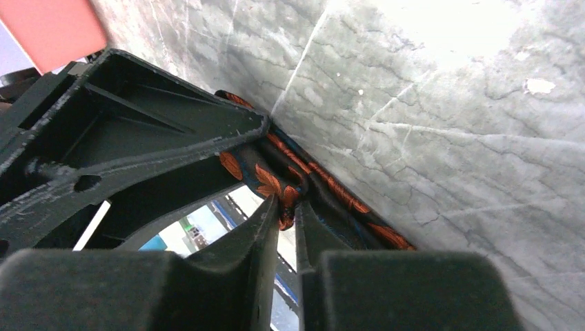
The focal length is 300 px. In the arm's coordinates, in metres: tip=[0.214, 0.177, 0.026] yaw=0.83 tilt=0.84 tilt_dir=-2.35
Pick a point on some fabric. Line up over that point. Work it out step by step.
Fabric: pixel (269, 162)
Going straight down, the gripper lands at: (313, 181)
Gap right in the image ≈ -0.019 m
Gap up in the image ≈ 0.010 m
Image right, in the arm's axes = (cos(yaw), sin(yaw)) = (cos(0.83), sin(0.83)) = (0.675, 0.738)
Image up, in the arm's axes = (-sin(yaw), cos(yaw)) = (-0.738, 0.675)
Move = gap right × image right + gap up × image up = -0.019 × (0.675, 0.738) + 0.010 × (-0.738, 0.675) = (-0.020, -0.007) m
Goal = tip + move = (0.214, 0.177) + (-0.020, -0.007) = (0.194, 0.170) m
Distance to move = √((-0.020)² + (-0.007)²) = 0.021 m
Lined up before the move (within 0.02 m)? 0.021 ≥ 0.02, so no
